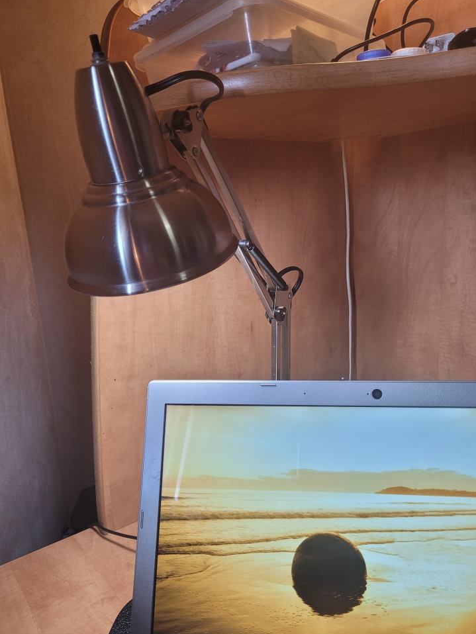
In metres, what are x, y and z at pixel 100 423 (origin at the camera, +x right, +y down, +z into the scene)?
(-0.24, 0.19, 0.85)

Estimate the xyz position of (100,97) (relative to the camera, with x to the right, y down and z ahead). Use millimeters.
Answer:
(-108, -173, 386)

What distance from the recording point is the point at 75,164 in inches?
41.1

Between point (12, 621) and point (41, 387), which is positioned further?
point (41, 387)

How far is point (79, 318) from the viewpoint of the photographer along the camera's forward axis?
1117 mm

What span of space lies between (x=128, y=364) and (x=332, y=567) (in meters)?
0.49

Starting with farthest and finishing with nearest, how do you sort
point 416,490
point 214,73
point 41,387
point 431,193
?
1. point 41,387
2. point 431,193
3. point 214,73
4. point 416,490

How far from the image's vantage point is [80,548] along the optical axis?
821mm

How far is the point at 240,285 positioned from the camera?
0.94 meters

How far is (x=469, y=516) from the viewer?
48 cm

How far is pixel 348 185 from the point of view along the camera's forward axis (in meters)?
1.03

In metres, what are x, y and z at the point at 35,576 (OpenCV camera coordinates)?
(-0.31, 0.40, 0.76)

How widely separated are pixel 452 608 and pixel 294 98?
0.56 metres

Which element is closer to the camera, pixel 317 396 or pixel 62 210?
pixel 317 396

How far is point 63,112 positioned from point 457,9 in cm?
75

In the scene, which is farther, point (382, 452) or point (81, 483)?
point (81, 483)

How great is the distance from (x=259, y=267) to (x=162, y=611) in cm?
43

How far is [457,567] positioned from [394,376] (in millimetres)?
582

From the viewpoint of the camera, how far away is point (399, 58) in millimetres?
508

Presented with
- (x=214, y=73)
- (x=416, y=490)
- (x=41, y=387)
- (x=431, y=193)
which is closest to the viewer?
(x=416, y=490)

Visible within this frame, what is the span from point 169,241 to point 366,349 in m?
0.78

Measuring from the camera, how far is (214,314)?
920mm

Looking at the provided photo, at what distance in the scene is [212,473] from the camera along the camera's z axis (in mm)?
542
